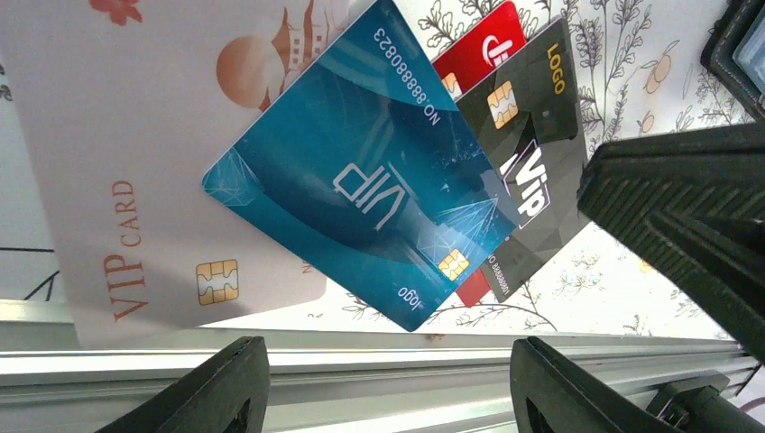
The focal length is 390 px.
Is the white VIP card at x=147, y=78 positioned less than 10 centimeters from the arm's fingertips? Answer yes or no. yes
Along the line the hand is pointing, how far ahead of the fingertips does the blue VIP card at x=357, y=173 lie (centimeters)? roughly 1.7 centimeters
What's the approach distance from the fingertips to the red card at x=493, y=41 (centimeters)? roughly 3.5 centimeters
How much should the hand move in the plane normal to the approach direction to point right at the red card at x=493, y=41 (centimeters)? right by 2.5 centimeters; up by 7.0 centimeters
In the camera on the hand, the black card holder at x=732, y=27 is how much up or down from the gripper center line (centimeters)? up by 7.4 centimeters
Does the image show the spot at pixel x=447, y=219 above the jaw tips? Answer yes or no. yes
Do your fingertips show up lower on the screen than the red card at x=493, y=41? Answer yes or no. yes
